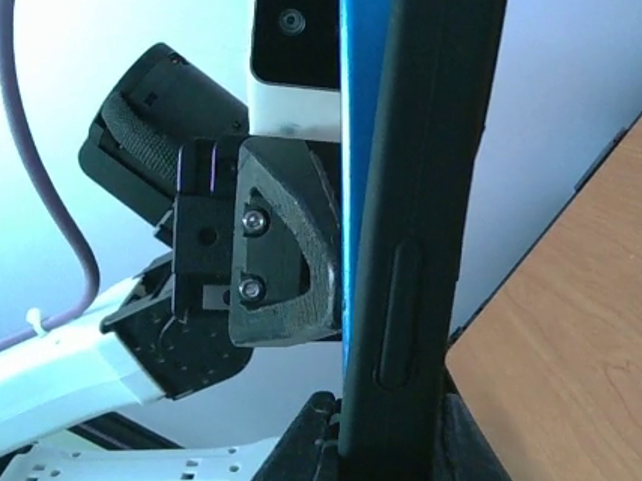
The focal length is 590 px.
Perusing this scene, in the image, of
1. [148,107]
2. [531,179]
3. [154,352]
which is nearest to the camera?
[148,107]

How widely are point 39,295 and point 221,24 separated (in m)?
0.346

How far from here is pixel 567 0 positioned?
23.50 inches

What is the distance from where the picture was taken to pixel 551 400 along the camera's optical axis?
44.7 cm

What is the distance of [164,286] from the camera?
31.4cm

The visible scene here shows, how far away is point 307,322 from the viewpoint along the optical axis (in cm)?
14.8

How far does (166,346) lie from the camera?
0.309 meters

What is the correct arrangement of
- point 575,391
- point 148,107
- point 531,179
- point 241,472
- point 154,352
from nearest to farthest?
point 148,107 < point 154,352 < point 241,472 < point 575,391 < point 531,179

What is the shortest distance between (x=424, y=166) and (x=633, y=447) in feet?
1.238

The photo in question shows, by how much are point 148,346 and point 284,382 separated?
435mm

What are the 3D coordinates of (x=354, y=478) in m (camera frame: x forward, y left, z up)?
(0.068, -0.004, -0.027)

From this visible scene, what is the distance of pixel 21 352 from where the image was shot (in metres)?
0.349

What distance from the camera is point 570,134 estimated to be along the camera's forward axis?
640 mm

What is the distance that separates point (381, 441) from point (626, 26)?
2.230 ft

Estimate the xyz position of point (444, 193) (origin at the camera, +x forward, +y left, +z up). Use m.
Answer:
(0.061, -0.013, 0.005)

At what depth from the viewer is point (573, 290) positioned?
19.63 inches

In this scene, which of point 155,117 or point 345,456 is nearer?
point 345,456

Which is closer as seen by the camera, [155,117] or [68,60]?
[155,117]

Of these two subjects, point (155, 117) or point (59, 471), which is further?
point (59, 471)

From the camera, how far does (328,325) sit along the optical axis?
0.448 feet

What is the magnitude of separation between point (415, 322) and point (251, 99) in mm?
145

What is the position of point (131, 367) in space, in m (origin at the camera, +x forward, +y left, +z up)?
(0.322, 0.099, -0.066)

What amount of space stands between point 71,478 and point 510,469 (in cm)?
30.8
